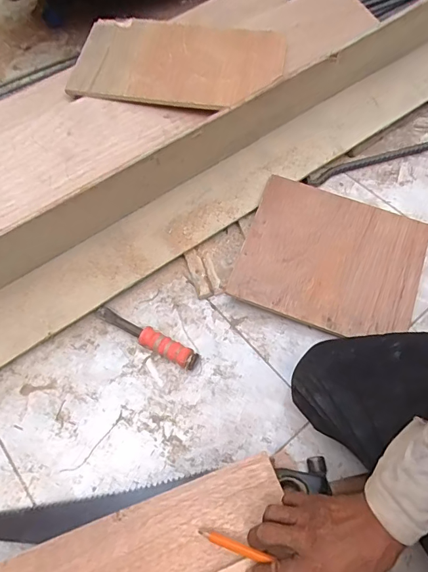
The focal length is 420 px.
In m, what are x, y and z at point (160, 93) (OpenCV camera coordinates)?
(-0.100, -0.359, 0.789)

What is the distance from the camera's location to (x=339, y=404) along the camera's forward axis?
0.539m

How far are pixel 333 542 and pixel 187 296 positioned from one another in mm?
449

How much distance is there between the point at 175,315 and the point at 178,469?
9.71 inches

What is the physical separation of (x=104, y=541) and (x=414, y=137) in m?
0.930

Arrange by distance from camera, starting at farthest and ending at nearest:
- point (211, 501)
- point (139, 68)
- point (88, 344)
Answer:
point (139, 68), point (88, 344), point (211, 501)

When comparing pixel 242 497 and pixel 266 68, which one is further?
pixel 266 68

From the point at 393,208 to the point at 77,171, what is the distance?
23.61 inches

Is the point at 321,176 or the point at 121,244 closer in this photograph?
the point at 121,244

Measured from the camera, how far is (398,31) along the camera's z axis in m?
0.762

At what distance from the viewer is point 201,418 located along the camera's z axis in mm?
656

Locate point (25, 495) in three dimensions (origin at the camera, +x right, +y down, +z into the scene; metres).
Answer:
(-0.276, 0.306, 0.619)

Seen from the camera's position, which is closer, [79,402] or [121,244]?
[79,402]

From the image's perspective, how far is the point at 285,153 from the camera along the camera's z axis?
815 millimetres

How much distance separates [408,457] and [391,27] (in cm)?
67.9

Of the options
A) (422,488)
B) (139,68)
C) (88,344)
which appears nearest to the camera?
(422,488)

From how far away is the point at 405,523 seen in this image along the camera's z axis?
0.398 metres

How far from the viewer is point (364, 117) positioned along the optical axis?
869 millimetres

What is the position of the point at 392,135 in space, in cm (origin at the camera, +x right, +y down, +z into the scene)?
(38.5, -32.5, 91.5)

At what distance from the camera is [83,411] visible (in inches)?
26.46

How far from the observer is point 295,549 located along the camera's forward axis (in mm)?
417

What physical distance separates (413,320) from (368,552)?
414 millimetres

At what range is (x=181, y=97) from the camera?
0.778 metres
